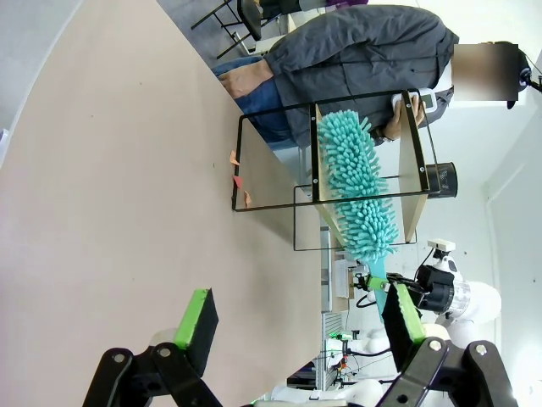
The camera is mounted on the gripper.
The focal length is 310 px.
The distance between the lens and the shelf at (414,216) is 59 cm.
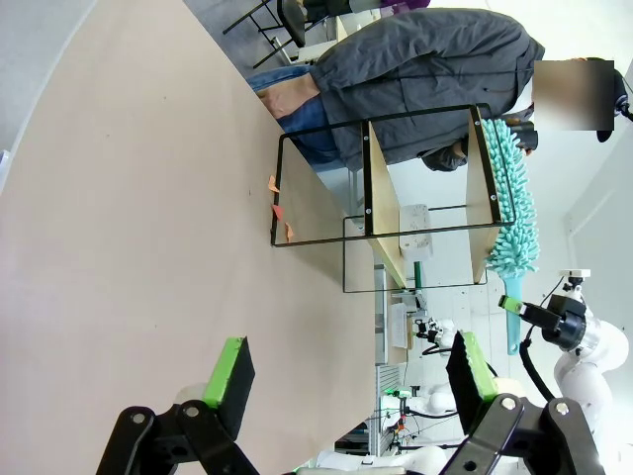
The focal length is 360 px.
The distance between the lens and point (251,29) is 206 cm.
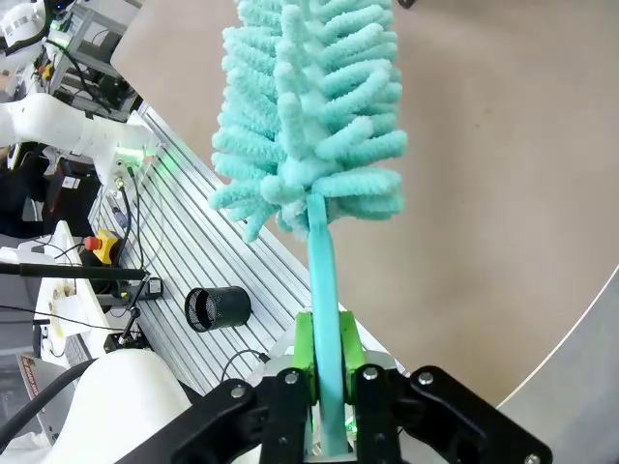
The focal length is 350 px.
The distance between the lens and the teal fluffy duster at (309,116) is 14 cm.
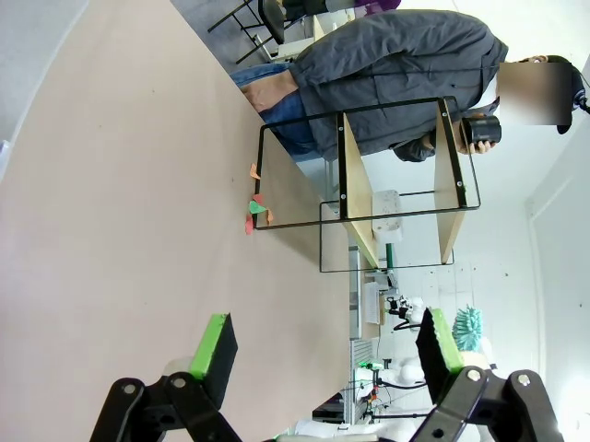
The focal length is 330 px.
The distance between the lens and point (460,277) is 337 cm.
